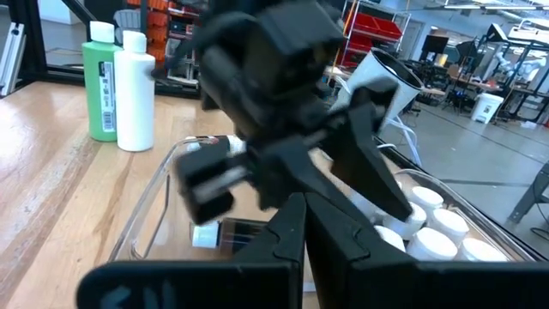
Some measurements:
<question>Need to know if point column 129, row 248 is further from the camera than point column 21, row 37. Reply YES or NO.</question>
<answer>NO</answer>
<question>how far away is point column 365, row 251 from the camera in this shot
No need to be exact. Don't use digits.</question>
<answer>six centimetres</answer>
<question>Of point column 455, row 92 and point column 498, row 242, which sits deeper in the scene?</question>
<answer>point column 455, row 92</answer>
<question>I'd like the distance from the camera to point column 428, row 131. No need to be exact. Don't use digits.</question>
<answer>three hundred ninety-seven centimetres</answer>
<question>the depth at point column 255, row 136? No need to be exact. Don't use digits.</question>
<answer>nineteen centimetres</answer>
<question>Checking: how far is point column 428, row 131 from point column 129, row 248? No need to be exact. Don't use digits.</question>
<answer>four hundred forty centimetres</answer>
